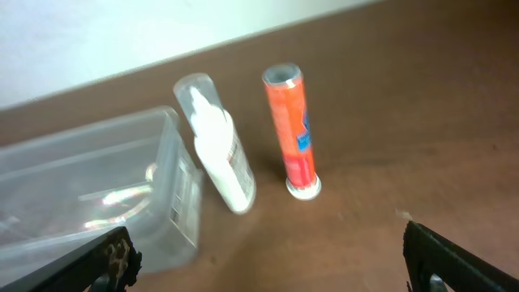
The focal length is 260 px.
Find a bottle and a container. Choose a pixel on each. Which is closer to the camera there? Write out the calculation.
Bottle: pixel (220, 153), depth: about 22.4 cm
Container: pixel (281, 75), depth: about 19.1 cm
Depths: 19.1 < 22.4
Closer: container
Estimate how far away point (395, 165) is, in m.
0.28
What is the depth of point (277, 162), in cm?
31.7
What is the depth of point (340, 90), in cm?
38.1
